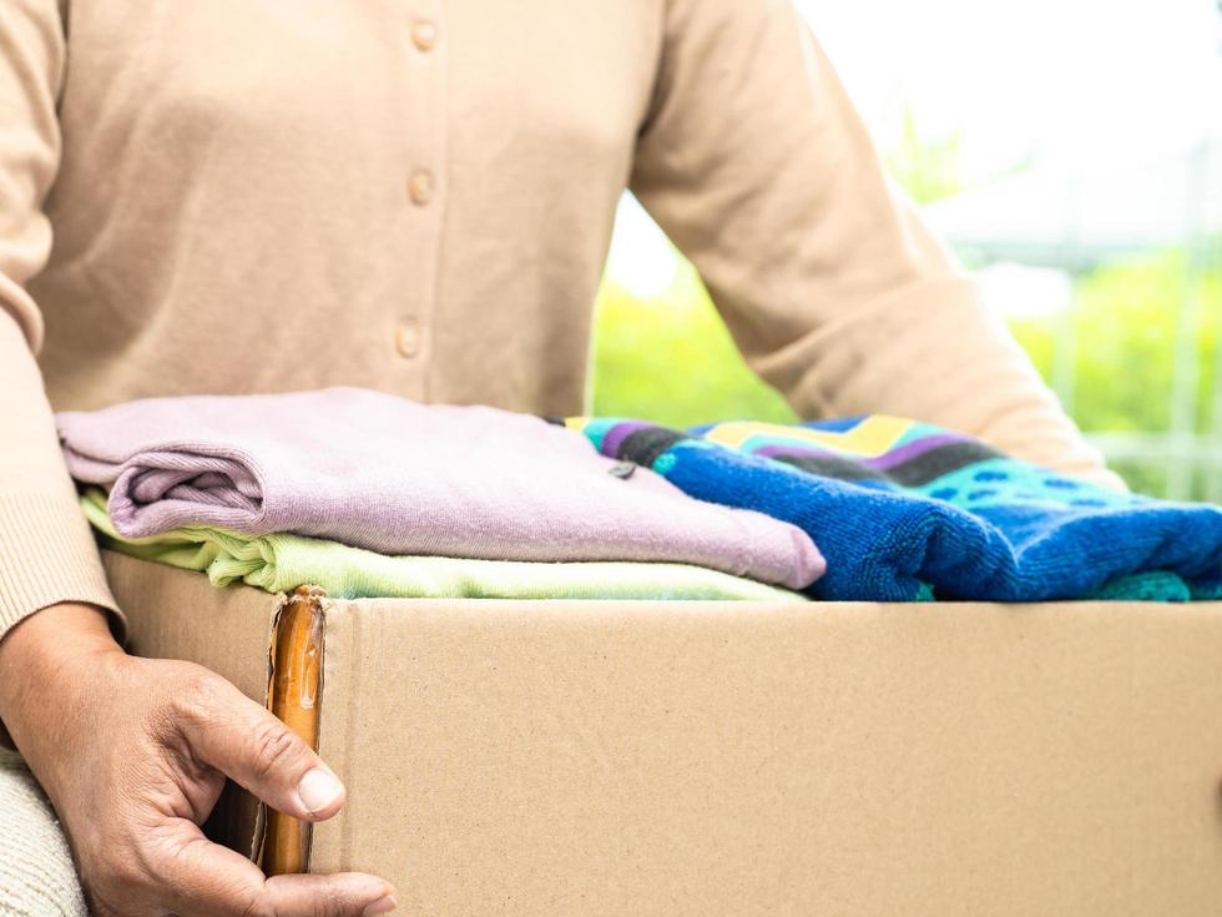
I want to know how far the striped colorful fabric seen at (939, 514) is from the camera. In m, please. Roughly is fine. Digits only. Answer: 1.01
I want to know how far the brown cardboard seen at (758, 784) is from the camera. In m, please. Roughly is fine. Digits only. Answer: 0.97
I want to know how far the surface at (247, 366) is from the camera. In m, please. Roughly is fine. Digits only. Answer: 1.30
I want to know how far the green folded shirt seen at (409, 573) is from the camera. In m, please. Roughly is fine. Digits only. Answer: 0.94
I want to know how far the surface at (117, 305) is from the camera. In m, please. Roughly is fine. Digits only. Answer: 1.30
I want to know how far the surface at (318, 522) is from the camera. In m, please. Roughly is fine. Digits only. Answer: 0.94
